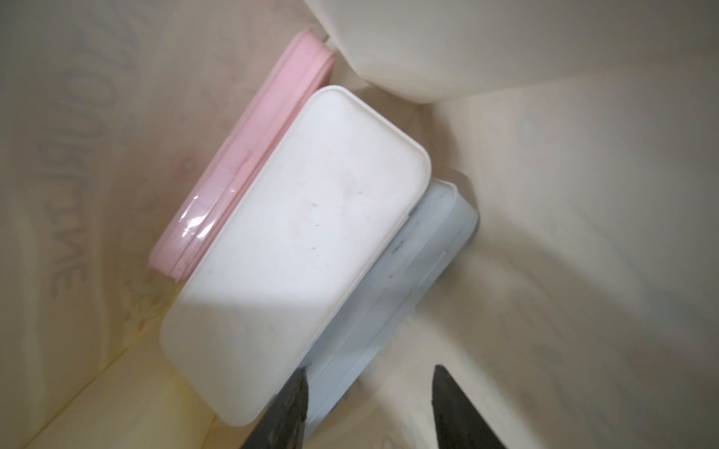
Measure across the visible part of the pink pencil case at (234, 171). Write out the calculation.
Physical size: about 17.5 cm
Opposite edges: (166, 274), (322, 42)
Size in pixels = sqrt((322 - 166)^2 + (274 - 42)^2) = 280 px
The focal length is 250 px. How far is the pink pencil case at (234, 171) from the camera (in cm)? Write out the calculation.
Depth = focal length * physical size / size in pixels = 250 * 17.5 / 280 = 15.6 cm
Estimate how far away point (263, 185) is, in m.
0.142
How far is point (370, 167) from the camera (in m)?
0.130
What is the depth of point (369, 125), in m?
0.130
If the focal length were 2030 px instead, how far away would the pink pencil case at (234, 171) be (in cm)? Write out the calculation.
Depth = focal length * physical size / size in pixels = 2030 * 17.5 / 280 = 126.9 cm
